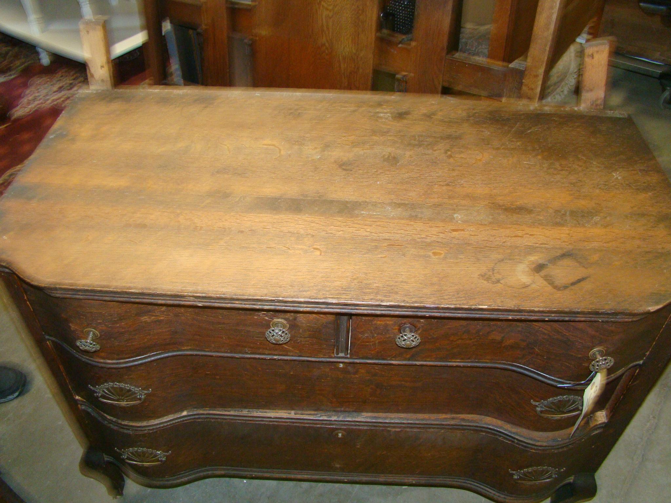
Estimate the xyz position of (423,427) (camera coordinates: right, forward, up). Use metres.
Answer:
(0.20, 1.33, -0.41)

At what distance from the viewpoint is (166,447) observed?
4.55ft

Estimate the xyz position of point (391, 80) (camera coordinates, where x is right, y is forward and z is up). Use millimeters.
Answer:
(170, 1746, 519)

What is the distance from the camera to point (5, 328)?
2061mm

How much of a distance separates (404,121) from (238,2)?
75 centimetres

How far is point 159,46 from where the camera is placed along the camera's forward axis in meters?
1.92

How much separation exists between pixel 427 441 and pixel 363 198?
2.01 ft

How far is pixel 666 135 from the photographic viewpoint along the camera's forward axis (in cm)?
289

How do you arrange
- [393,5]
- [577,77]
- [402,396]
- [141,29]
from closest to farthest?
[402,396] < [393,5] < [141,29] < [577,77]

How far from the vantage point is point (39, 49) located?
2109 millimetres

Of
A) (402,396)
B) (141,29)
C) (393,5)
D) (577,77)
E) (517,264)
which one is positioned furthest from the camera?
(577,77)

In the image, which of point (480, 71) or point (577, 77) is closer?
point (480, 71)

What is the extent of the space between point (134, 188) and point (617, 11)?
3.09m

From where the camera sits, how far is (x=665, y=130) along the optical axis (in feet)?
9.60

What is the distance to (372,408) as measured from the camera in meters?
1.33

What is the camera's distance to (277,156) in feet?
4.25

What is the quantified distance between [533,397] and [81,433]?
108 centimetres

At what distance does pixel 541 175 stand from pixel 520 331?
0.37 metres

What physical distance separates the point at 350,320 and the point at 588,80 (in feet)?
2.89

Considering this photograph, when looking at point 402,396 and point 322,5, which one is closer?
point 402,396

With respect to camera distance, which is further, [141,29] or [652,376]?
[141,29]

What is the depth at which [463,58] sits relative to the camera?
165cm

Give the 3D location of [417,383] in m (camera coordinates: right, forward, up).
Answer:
(0.18, 1.27, -0.29)
